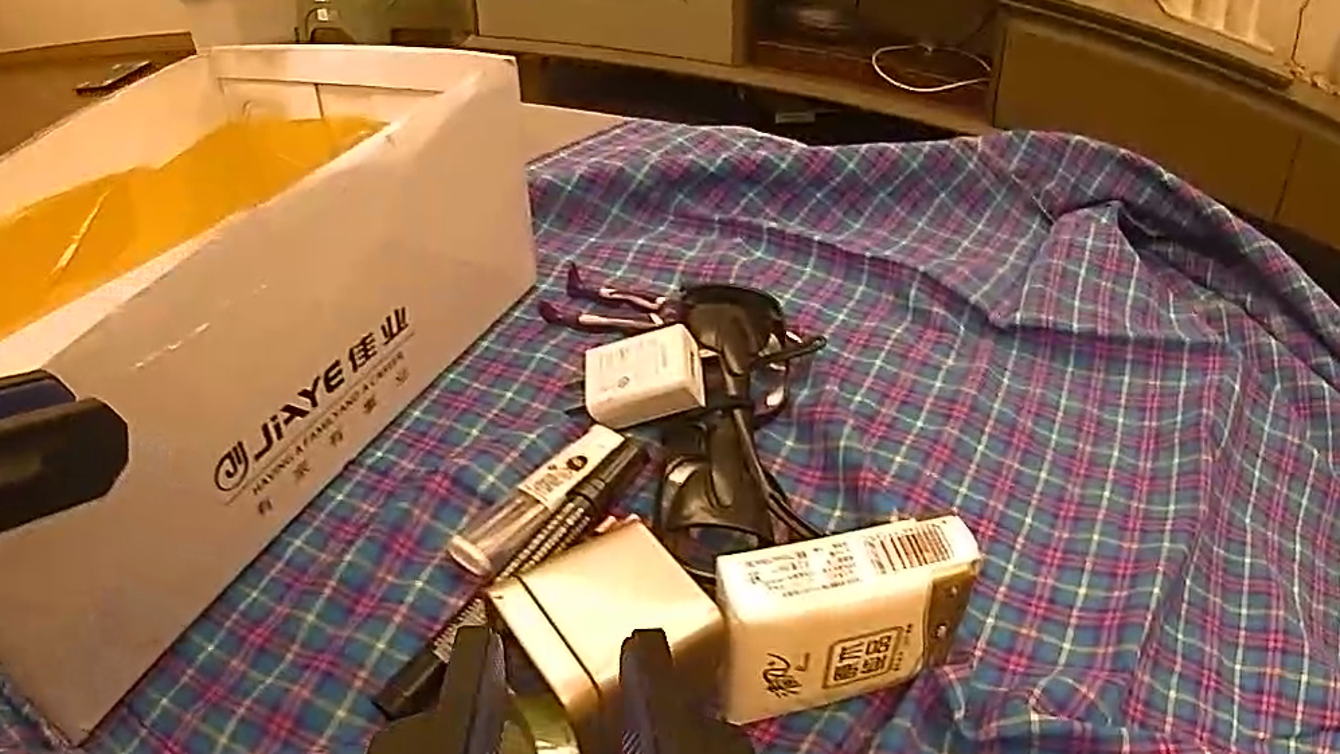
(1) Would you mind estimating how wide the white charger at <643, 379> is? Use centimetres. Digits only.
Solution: 4.6
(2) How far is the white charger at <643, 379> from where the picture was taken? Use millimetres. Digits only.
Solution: 316
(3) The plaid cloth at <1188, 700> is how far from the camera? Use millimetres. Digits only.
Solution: 214
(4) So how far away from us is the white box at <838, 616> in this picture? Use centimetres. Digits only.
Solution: 20.9
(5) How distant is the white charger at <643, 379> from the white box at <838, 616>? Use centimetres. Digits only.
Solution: 13.5
